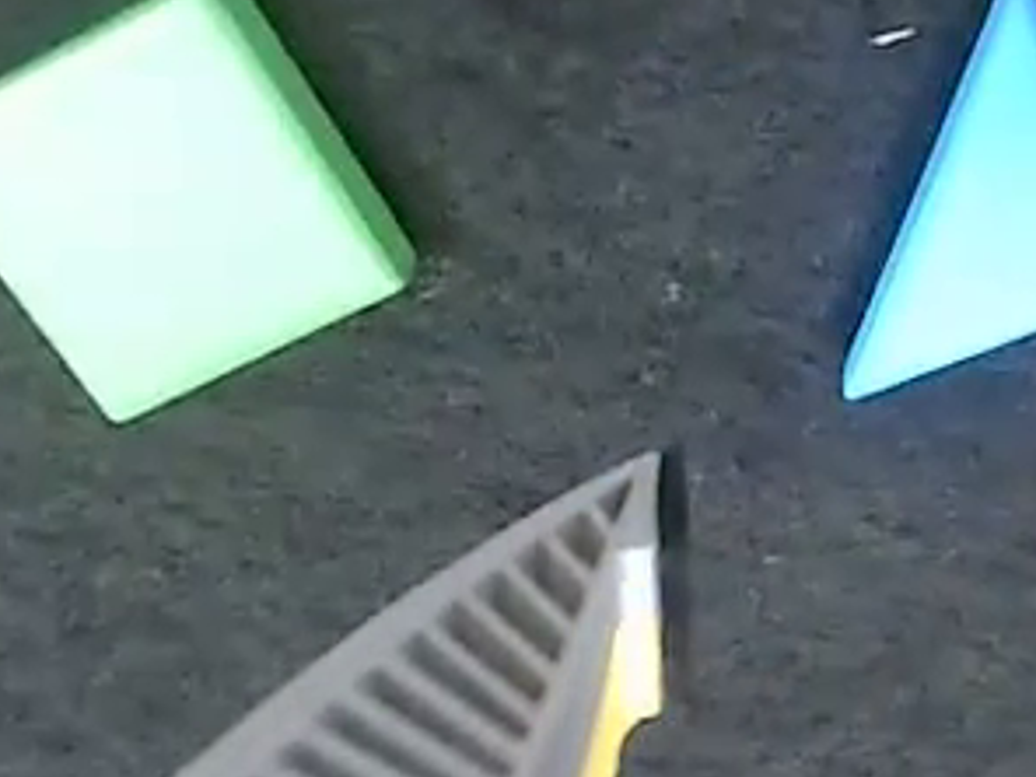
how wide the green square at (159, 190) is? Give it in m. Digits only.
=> 0.037
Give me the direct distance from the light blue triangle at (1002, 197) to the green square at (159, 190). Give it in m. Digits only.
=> 0.083
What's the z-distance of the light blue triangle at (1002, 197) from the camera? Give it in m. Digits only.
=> 0.157
